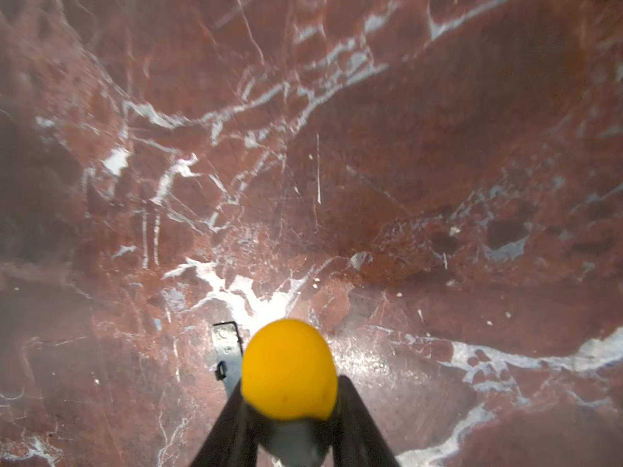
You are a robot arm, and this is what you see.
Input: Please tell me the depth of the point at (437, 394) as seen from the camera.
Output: 14.8 cm
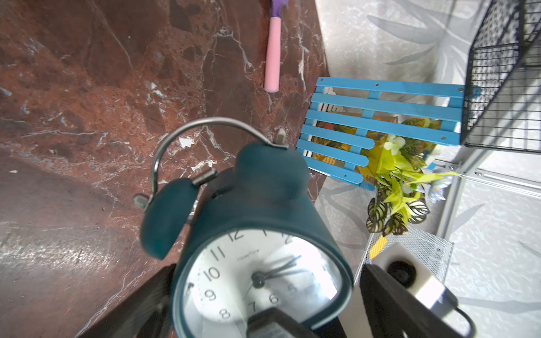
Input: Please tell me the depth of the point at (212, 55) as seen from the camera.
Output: 24.9 cm
